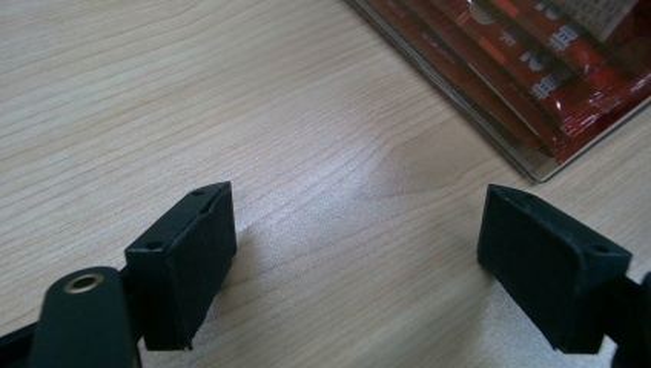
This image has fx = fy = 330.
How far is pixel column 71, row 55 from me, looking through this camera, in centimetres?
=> 14.2
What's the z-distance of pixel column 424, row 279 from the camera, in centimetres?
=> 9.9
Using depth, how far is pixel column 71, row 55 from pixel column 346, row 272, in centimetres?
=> 14.8
